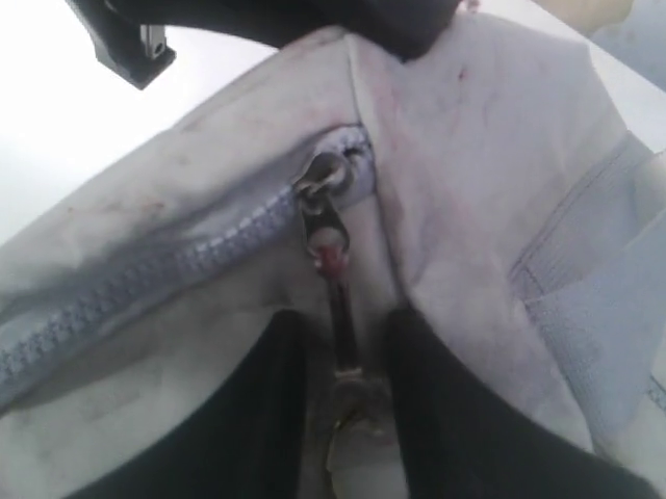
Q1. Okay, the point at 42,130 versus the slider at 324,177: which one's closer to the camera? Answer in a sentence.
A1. Of the point at 42,130 and the slider at 324,177, the camera is closer to the slider at 324,177.

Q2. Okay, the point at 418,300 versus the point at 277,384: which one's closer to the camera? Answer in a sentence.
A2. Of the point at 418,300 and the point at 277,384, the camera is closer to the point at 277,384.

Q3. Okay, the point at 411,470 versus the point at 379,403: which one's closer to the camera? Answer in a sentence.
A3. Of the point at 411,470 and the point at 379,403, the camera is closer to the point at 411,470.

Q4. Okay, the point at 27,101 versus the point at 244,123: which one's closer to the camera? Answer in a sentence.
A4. Of the point at 27,101 and the point at 244,123, the camera is closer to the point at 244,123.

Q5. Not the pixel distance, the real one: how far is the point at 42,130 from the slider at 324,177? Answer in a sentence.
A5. The 3D distance between the point at 42,130 and the slider at 324,177 comes to 32.5 cm.

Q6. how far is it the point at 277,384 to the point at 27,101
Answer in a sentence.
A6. Going straight from the point at 277,384 to the point at 27,101 covers 37.5 cm.

